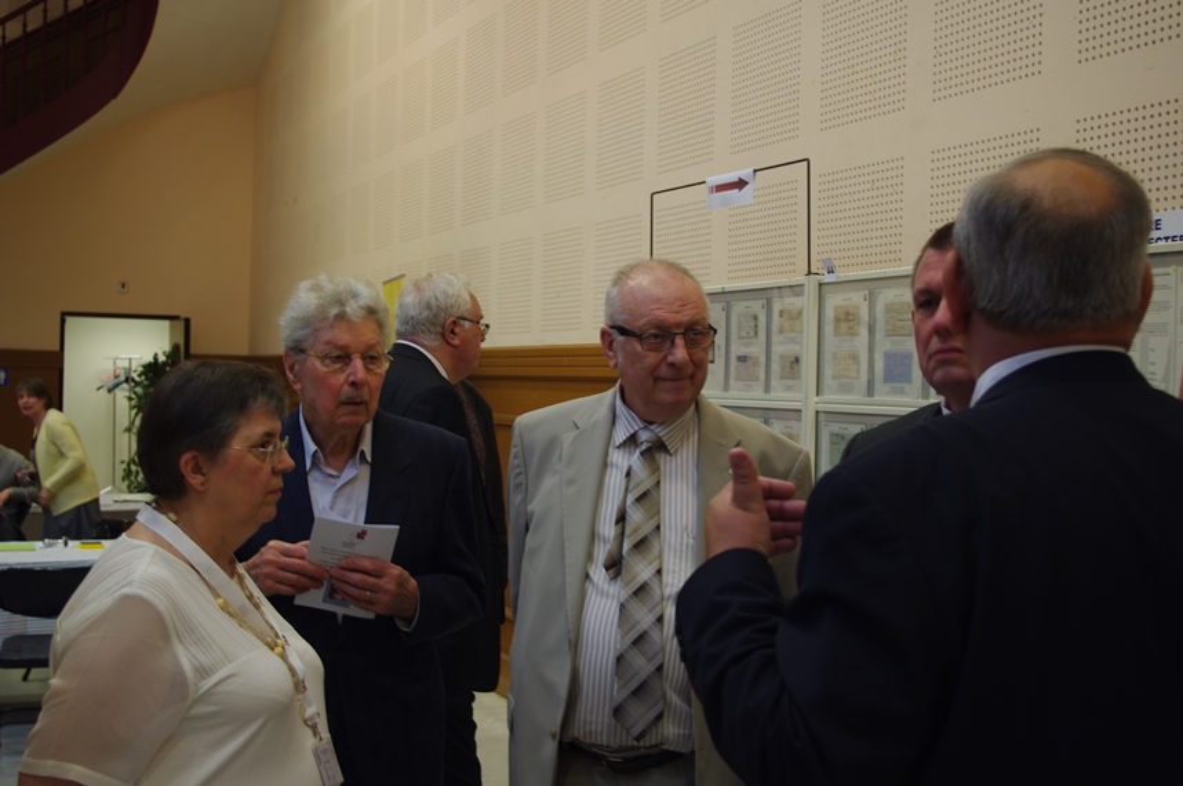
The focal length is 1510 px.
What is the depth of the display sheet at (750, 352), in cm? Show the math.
Opposite edges: (748, 300), (746, 393)
Actual span ≈ 29.5 cm
Apparent span = √((748 - 746)² + (393 - 300)²) = 93 px
Distance = focal length × actual span / apparent span = 1510 × 29.5 / 93 = 479.0 cm
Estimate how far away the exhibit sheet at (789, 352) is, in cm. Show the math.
Opposite edges: (788, 296), (786, 395)
Actual span ≈ 28.5 cm
Apparent span = √((788 - 786)² + (395 - 296)²) = 99 px
Distance = focal length × actual span / apparent span = 1510 × 28.5 / 99 = 434.7 cm
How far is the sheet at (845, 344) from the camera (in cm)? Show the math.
Opposite edges: (845, 292), (844, 396)
Actual span ≈ 28.4 cm
Apparent span = √((845 - 844)² + (396 - 292)²) = 104 px
Distance = focal length × actual span / apparent span = 1510 × 28.4 / 104 = 412.3 cm
